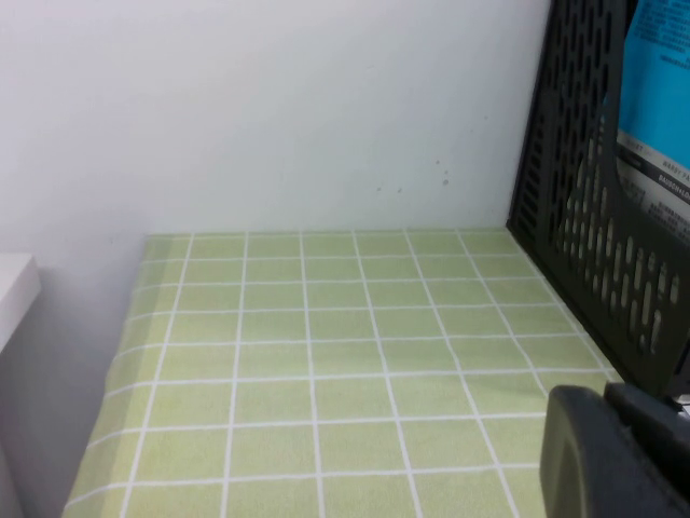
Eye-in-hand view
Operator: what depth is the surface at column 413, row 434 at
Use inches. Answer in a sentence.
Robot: The camera is separated from the surface at column 413, row 434 by 14.5 in.
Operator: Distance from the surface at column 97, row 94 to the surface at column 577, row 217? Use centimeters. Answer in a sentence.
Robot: The estimated distance from the surface at column 97, row 94 to the surface at column 577, row 217 is 37.5 cm.
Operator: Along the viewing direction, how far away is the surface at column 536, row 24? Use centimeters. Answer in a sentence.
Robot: Looking through the camera, the surface at column 536, row 24 is about 52.7 cm away.
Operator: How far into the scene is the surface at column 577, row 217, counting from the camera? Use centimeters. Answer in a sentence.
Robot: From where the picture was taken, the surface at column 577, row 217 is about 48.6 cm away.
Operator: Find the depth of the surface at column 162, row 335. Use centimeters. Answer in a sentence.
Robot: The camera is separated from the surface at column 162, row 335 by 44.2 cm.
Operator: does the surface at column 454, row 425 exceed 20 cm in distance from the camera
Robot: yep
